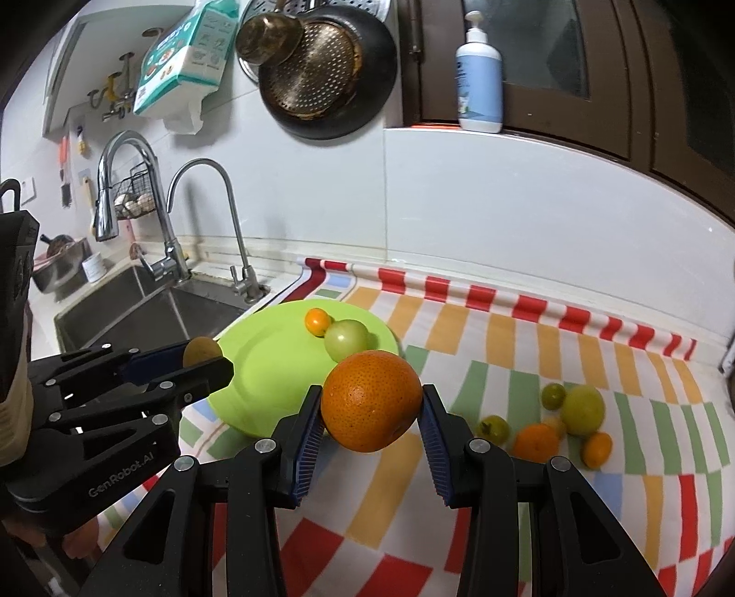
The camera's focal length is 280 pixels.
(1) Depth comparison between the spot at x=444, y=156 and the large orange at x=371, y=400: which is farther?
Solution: the spot at x=444, y=156
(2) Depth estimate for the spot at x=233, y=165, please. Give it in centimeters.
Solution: 45.2 centimetres
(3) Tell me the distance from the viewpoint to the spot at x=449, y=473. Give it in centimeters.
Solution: 6.5 centimetres
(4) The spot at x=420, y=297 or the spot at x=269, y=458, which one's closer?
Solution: the spot at x=269, y=458
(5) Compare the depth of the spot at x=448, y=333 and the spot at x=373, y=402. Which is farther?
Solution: the spot at x=448, y=333
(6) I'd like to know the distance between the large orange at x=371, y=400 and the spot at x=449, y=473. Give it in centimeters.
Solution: 3.8 centimetres
